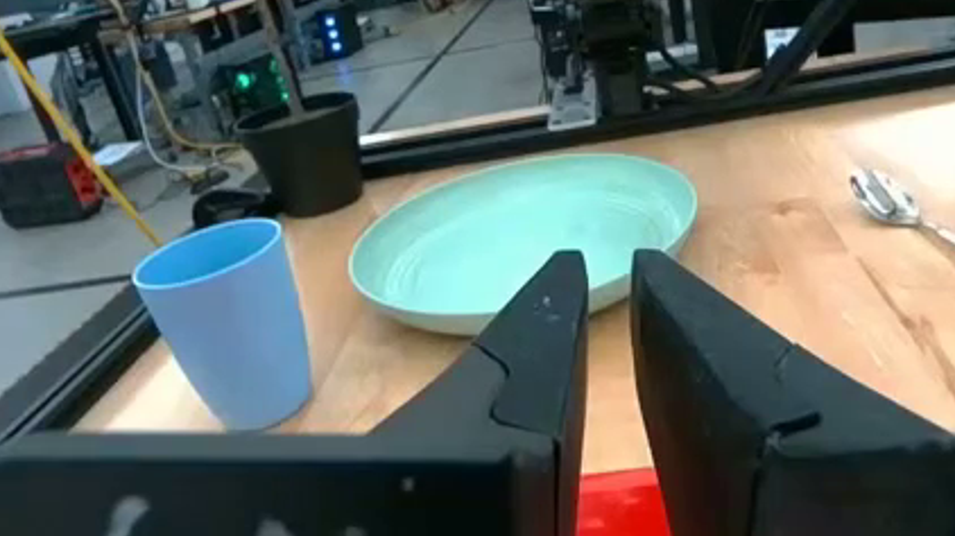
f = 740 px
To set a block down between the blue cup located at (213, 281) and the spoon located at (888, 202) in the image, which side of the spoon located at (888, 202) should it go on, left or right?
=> Left
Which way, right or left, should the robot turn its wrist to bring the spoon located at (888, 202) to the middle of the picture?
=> Right
